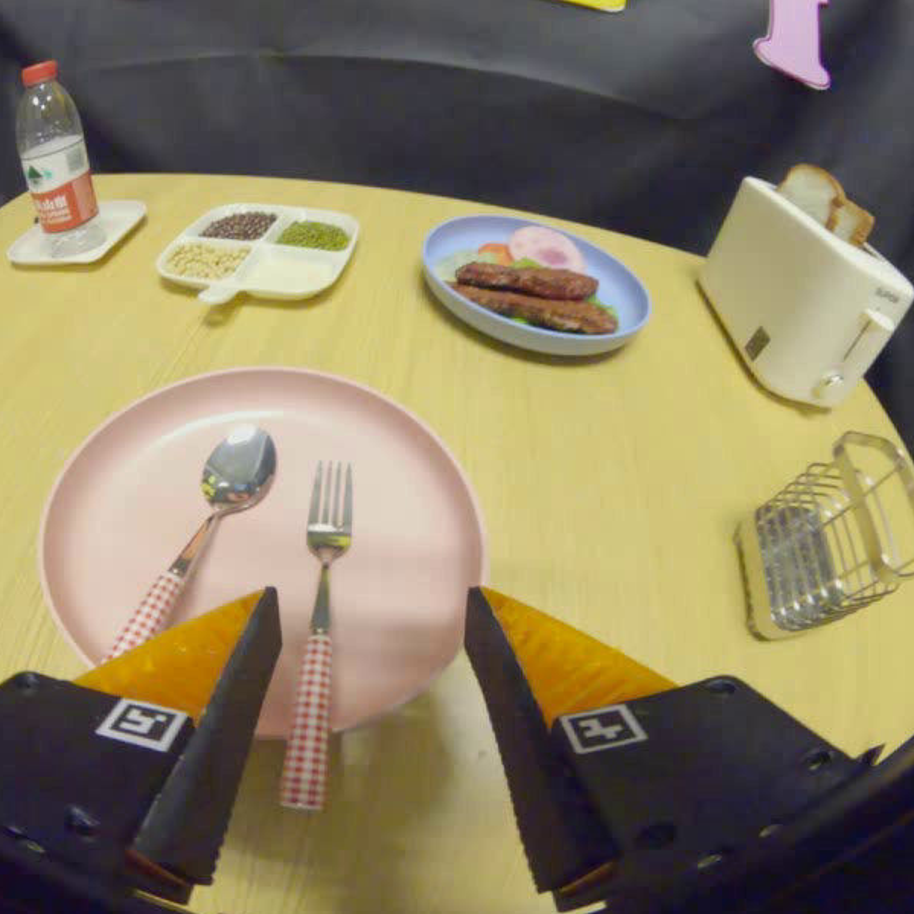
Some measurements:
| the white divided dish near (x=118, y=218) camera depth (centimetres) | 42.5 |
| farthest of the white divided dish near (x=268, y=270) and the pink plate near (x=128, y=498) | white divided dish |
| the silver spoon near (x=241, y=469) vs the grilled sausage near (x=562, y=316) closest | silver spoon |
